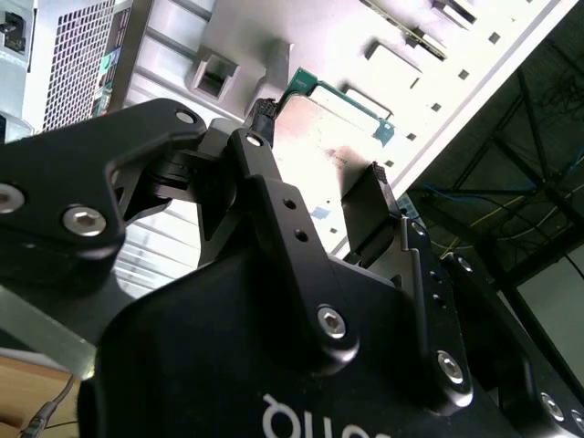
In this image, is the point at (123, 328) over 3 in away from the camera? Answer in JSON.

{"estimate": false}

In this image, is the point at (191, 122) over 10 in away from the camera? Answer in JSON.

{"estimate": false}

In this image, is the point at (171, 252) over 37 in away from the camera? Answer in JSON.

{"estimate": false}

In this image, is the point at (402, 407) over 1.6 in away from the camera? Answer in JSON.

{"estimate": true}

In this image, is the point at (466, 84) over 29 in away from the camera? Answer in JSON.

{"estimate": false}

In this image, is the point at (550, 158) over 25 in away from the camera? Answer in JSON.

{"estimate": true}

